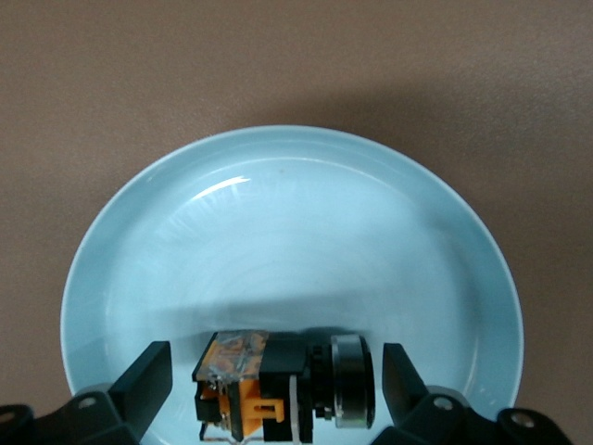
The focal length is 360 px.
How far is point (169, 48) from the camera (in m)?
0.139
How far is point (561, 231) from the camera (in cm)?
14.7
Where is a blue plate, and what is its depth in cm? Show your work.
Position in the image: (262, 227)
Edge pixels: (63, 300), (504, 260)
Span in the image = sqrt((504 - 63)^2 + (300 - 260)^2) = 443 px
Actual span ≈ 17.1 cm
Depth = focal length * actual span / span in the image = 360 * 17.1 / 443 = 13.9 cm
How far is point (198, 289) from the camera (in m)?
0.155
